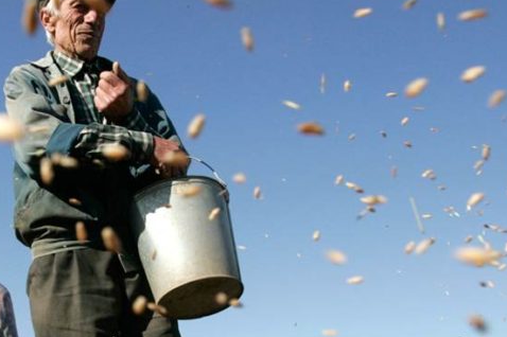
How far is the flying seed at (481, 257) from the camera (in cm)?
324.0
